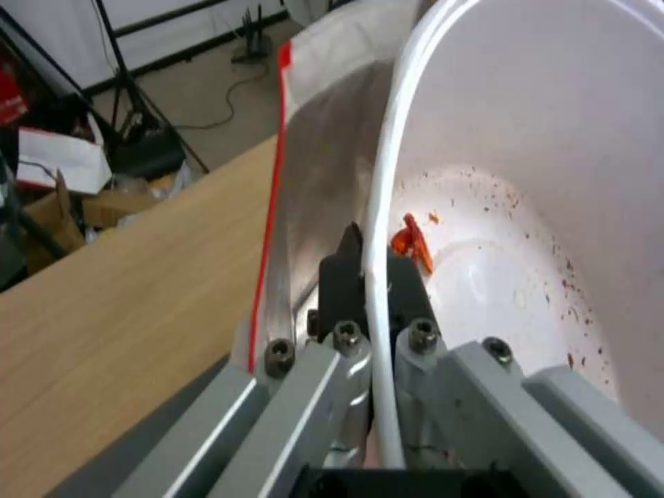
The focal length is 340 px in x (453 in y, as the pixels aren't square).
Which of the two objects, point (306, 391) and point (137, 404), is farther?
point (137, 404)

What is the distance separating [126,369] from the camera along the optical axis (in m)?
0.383

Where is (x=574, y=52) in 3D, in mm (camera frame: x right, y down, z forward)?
(136, -83, 186)

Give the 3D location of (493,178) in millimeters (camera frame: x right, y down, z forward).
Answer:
(110, -37, 227)

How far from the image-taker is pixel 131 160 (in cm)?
171.6

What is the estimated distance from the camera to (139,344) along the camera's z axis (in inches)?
15.75

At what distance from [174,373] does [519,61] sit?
39.0 centimetres

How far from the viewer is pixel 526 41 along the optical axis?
184 mm

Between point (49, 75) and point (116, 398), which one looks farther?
point (49, 75)

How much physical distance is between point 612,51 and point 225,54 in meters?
2.898

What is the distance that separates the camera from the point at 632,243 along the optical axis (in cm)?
20.3

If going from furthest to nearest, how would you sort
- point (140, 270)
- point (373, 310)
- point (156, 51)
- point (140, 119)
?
point (156, 51) > point (140, 119) > point (140, 270) > point (373, 310)

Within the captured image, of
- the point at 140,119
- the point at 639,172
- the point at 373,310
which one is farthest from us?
the point at 140,119

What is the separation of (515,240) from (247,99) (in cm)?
234.0

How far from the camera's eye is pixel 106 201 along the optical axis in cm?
146.9

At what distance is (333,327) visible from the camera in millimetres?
106

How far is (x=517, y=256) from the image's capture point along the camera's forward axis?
0.221m

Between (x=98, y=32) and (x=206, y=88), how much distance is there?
28.01 inches

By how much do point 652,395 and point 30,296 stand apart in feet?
2.075

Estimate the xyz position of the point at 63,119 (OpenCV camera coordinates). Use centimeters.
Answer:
(-148.9, -55.2, 184.7)

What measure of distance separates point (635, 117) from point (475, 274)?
10.8cm

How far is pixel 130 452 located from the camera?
336 millimetres

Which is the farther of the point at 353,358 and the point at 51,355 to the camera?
the point at 51,355
